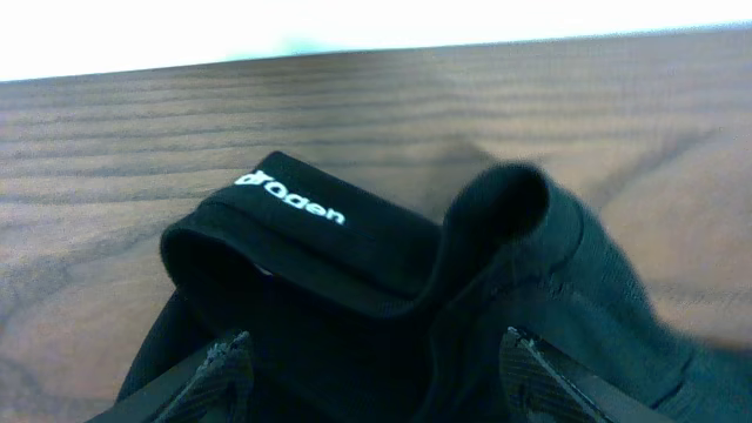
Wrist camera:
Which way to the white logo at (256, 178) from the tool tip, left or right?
left
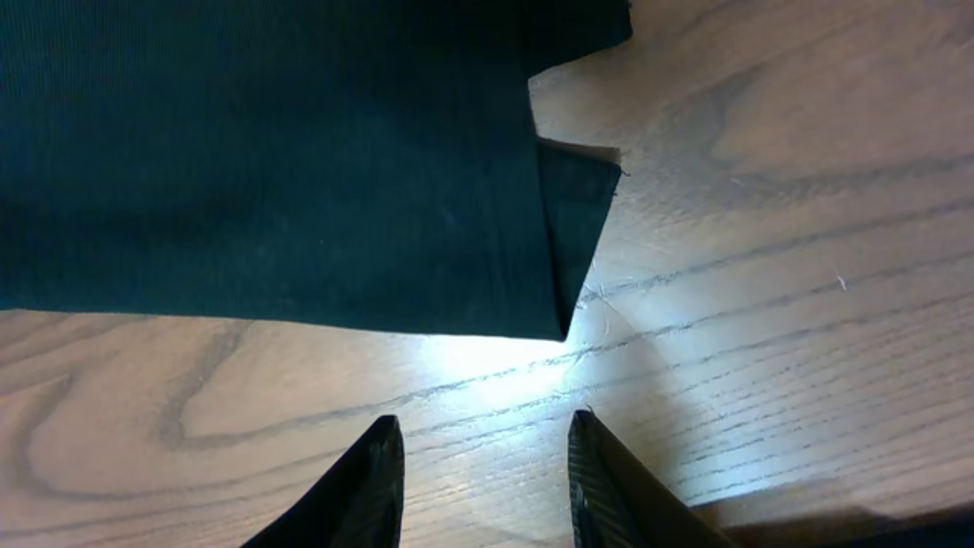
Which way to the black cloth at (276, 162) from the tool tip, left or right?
left
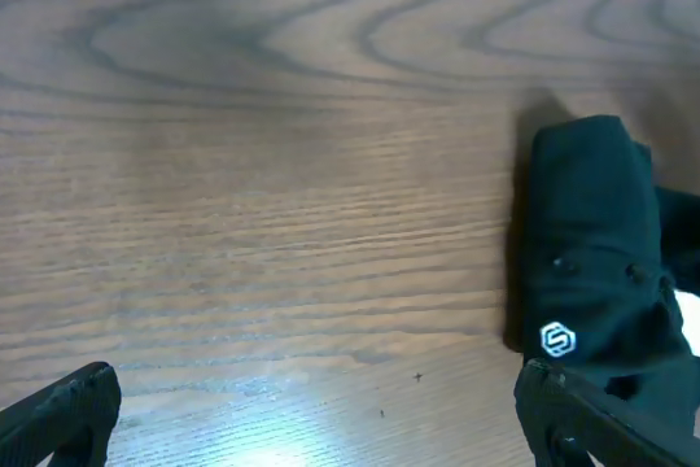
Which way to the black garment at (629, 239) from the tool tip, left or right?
right
